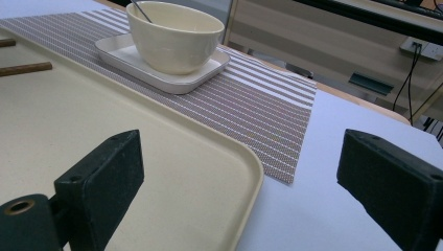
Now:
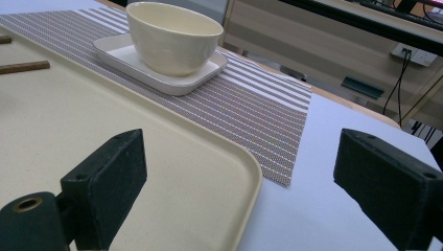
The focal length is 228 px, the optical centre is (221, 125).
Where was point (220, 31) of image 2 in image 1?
[221, 28]
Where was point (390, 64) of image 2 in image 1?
[399, 59]
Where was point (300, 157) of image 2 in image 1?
[303, 154]
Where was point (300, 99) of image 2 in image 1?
[305, 96]
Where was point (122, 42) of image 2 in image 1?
[124, 42]
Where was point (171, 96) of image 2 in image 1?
[173, 95]
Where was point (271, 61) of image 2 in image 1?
[276, 59]
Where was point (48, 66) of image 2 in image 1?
[51, 67]
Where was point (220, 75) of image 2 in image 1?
[223, 73]
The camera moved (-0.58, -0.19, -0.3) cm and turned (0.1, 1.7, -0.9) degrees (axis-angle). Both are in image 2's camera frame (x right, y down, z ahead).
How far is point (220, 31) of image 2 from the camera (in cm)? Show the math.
Match in image 1: (221, 28)
Lens distortion: small
Without the rotation = (221, 28) rotated by (-0.1, -1.7, 0.9) degrees = (216, 28)
Disparity in x = 216 - 220 = -4 px, too small to triangulate
Estimated depth: about 28.9 cm
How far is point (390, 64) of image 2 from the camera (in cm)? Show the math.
Match in image 1: (399, 59)
Lens distortion: small
Without the rotation = (399, 59) rotated by (-0.1, -1.7, 0.9) degrees = (389, 64)
Disparity in x = 389 - 390 = -1 px, too small to triangulate
Estimated depth: about 115.7 cm
